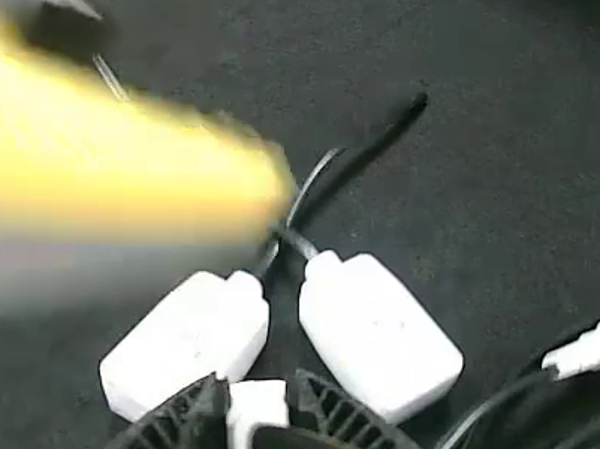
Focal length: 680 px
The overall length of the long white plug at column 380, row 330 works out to 6 cm.
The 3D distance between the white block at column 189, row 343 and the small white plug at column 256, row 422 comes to 8 cm.
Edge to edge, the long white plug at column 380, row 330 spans 3 cm.
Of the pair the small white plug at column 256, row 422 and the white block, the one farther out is the white block.
